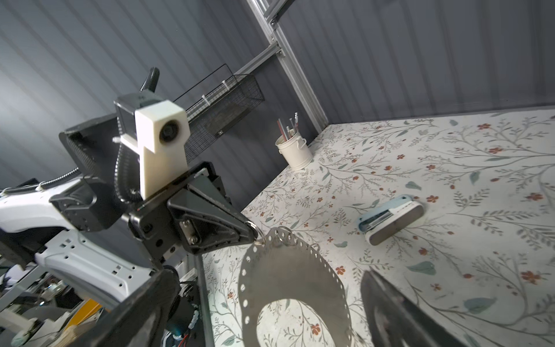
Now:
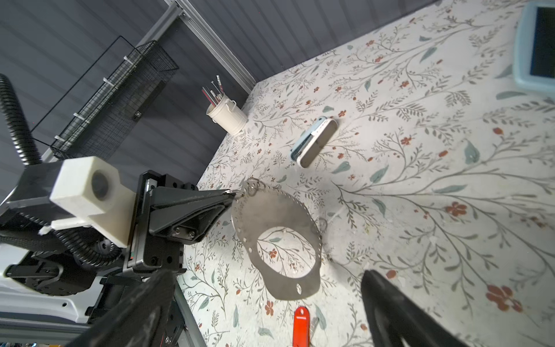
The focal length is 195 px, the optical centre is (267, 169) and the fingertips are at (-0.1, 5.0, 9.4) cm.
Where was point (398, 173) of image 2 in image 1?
[513, 317]
